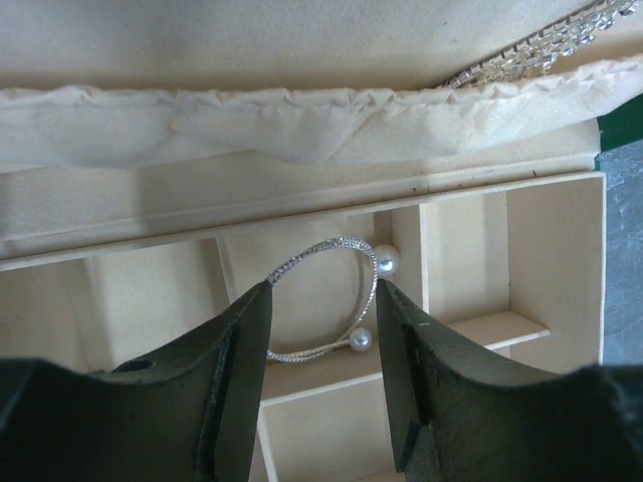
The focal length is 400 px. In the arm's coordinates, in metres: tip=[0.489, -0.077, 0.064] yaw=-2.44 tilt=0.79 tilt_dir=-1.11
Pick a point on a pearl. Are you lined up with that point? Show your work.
Pearl: at (387, 255)
Spot straight below the gripper: (302, 269)
Error right in the image: about 0.041 m
Error up in the image: about 0.006 m
Image right, in the arm's axes = (cos(yaw), sin(yaw)) = (cos(-2.44), sin(-2.44)) = (-0.764, -0.645)
Image up, in the arm's axes = (-sin(yaw), cos(yaw)) = (0.645, -0.764)
Move = error right * image right + error up * image up = 0.041 * (-0.764, -0.645) + 0.006 * (0.645, -0.764) = (-0.027, -0.031) m
New position = tip + move = (0.489, -0.077) + (-0.027, -0.031) = (0.462, -0.108) m
Length of the move = sqrt((-0.027)^2 + (-0.031)^2) = 0.041 m
Lined up (within 0.02 m)? 0.041 >= 0.02, so no
